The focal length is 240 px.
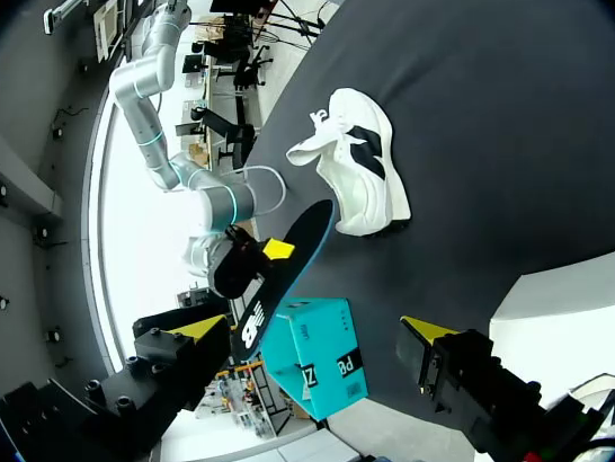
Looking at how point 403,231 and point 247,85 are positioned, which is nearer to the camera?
point 403,231

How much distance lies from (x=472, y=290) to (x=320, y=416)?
1.451ft

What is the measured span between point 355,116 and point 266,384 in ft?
12.488

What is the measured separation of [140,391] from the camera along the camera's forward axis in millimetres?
41

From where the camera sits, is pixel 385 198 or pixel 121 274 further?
pixel 121 274

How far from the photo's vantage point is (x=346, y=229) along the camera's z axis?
35.1 centimetres

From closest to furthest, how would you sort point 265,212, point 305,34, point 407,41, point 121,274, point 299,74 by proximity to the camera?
point 407,41
point 299,74
point 265,212
point 305,34
point 121,274

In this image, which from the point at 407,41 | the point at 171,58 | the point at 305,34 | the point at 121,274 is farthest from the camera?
the point at 121,274

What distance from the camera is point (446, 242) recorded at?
0.313m

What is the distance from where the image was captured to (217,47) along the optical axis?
227.0 centimetres

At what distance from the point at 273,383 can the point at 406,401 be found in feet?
11.428

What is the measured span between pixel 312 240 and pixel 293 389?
0.580 metres

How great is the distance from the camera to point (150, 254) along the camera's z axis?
8.870 ft

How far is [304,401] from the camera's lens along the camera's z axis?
54.2 cm

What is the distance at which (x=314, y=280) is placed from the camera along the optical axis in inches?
27.04

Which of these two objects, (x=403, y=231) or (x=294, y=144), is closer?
(x=403, y=231)

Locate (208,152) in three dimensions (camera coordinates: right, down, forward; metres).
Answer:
(-1.345, -1.062, 2.922)

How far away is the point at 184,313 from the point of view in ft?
6.561

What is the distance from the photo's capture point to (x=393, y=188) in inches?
14.14

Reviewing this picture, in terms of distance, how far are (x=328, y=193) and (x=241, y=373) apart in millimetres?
2789

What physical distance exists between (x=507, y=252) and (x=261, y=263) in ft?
1.201

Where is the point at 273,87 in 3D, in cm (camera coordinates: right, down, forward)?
(-46.3, -188.4, 269.8)

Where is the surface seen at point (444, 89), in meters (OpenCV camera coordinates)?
(0.201, -0.210, 0.264)
